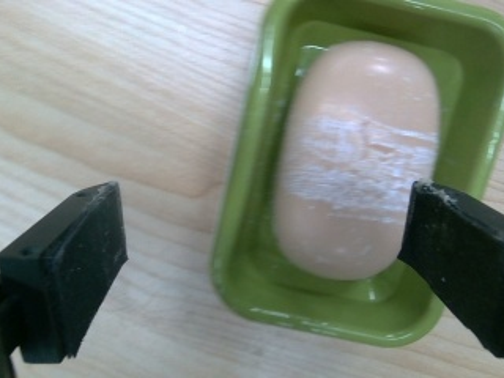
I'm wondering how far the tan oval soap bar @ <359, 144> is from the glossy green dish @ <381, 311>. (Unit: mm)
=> about 68 mm
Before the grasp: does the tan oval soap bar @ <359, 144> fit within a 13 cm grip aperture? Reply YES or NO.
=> YES
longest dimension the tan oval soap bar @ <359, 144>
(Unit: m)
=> about 0.085 m
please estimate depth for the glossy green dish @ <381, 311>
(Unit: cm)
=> about 13.5 cm
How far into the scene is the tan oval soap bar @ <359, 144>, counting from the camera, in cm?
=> about 11.8 cm
